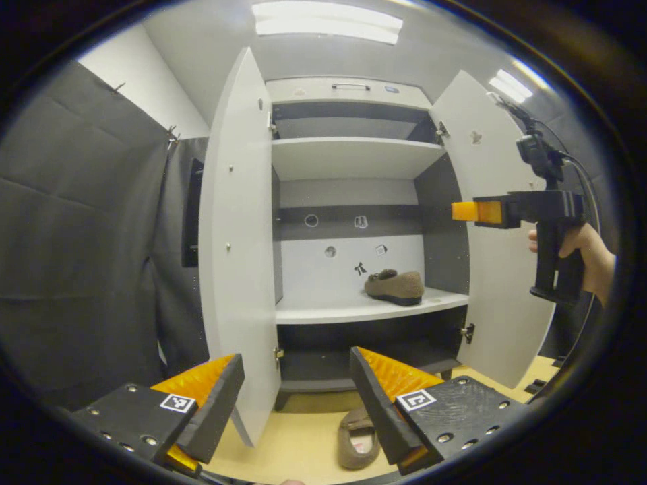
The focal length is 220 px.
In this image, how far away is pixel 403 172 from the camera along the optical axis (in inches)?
27.05

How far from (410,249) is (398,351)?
15.72 inches

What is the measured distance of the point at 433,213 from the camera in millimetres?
639

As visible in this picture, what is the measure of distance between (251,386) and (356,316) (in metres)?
0.28

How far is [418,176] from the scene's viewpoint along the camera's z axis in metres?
0.70

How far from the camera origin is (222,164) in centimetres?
21.1

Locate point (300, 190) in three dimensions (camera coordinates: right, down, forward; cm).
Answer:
(-8.2, -21.5, 76.3)

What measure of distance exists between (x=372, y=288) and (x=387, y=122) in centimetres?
62.2

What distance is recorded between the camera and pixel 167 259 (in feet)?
3.13

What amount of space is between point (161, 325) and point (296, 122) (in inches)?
53.46

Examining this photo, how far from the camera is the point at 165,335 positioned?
35.18 inches

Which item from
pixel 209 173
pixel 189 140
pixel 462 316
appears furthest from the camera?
pixel 189 140

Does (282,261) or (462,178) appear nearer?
(462,178)

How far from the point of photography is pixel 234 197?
0.25m

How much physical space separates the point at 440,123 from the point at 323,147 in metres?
0.38

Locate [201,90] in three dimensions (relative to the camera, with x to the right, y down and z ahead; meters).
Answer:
(-1.325, -2.069, 1.599)

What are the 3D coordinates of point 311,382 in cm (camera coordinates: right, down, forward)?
(-1.5, 38.8, 42.0)

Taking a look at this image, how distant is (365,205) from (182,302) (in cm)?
107.4

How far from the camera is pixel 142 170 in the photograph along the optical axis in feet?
2.73

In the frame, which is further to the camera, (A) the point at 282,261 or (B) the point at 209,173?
(A) the point at 282,261

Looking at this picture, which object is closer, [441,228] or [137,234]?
[441,228]

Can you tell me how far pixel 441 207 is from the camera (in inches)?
23.28

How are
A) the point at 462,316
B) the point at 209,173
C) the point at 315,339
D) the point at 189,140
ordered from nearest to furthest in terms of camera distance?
the point at 209,173
the point at 462,316
the point at 315,339
the point at 189,140
